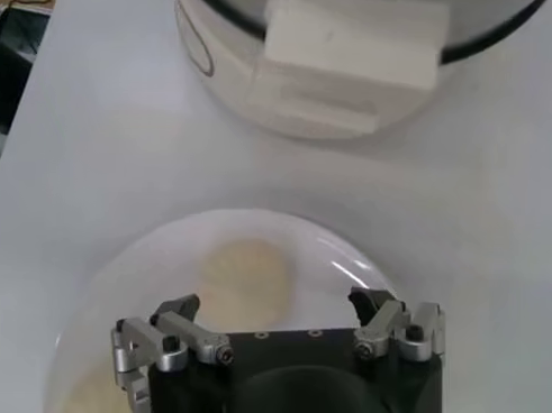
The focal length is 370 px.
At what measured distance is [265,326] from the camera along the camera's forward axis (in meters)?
0.326

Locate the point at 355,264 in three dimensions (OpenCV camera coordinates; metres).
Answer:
(0.073, 0.053, 0.343)

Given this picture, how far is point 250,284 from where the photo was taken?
328mm

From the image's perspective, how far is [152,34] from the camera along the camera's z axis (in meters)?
0.375

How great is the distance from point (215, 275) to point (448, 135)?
282mm

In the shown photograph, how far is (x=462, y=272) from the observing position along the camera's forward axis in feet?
1.213

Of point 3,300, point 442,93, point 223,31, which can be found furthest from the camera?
point 442,93

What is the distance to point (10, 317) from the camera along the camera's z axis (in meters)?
0.301

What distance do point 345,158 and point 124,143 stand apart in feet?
0.713

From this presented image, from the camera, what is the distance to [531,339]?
365 millimetres

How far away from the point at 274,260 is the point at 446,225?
18.0 cm

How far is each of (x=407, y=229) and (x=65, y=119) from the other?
0.348 m

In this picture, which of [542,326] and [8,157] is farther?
[542,326]

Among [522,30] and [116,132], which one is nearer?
[116,132]

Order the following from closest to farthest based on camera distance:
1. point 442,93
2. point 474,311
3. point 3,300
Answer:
1. point 3,300
2. point 474,311
3. point 442,93

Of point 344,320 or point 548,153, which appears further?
point 548,153

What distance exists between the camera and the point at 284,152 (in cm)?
36.9

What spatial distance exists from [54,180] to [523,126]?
484 mm

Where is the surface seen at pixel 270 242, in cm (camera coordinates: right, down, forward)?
(-0.6, 3.3, 33.5)

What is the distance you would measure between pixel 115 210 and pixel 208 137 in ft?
0.367

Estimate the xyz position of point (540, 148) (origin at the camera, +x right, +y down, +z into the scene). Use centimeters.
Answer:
(28.3, -6.2, 41.2)

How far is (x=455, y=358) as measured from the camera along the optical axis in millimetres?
350

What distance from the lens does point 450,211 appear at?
382mm
